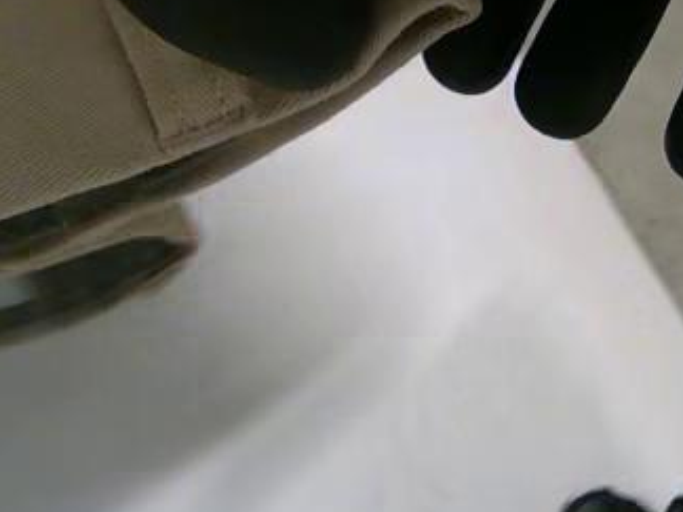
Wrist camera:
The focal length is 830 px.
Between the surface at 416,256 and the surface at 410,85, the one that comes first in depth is the surface at 416,256.
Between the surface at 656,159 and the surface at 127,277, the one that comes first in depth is the surface at 127,277.
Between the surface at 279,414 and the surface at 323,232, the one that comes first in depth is the surface at 279,414.
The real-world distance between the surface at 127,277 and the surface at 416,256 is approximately 5.6 inches.
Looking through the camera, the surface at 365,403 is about 10.8 inches away.
